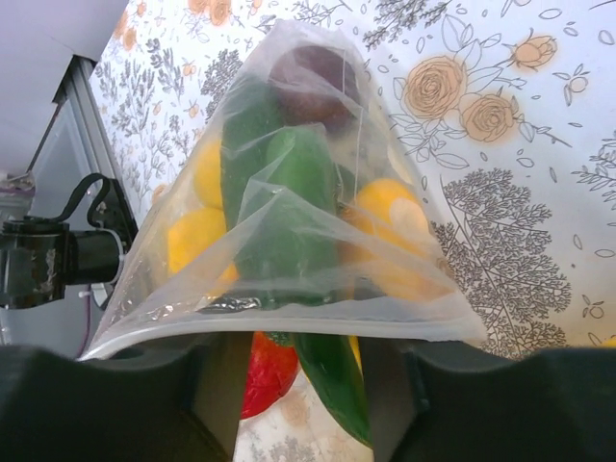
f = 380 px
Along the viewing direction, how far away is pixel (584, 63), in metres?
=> around 0.190 metres
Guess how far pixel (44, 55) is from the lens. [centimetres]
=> around 51.7 centimetres
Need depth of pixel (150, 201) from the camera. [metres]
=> around 0.428 metres
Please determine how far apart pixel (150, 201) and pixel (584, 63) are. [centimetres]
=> around 40.2 centimetres
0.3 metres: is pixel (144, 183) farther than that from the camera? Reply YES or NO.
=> YES
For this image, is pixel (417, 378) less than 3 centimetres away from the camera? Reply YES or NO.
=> NO
